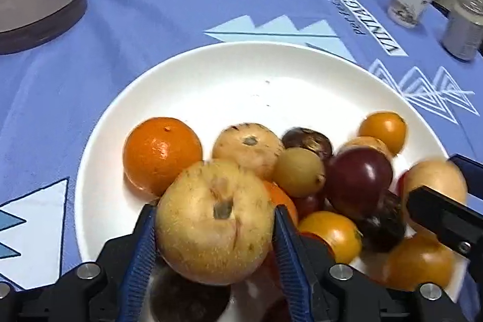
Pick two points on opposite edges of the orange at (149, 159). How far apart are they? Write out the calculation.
Physical size ≈ 4.6 cm
Edge pixels: (127, 179), (188, 126)
Apparent size = √((188 - 127)² + (179 - 126)²) = 81 px
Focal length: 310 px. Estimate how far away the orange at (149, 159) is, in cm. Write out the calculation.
Distance from the camera = focal length · physical size / apparent size = 310 · 4.6 / 81 = 17.6 cm
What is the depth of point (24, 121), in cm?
23.2
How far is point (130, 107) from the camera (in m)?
0.21
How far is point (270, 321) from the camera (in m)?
0.12
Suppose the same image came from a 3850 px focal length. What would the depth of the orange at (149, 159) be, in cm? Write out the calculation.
Distance from the camera = focal length · physical size / apparent size = 3850 · 4.6 / 81 = 218.6 cm
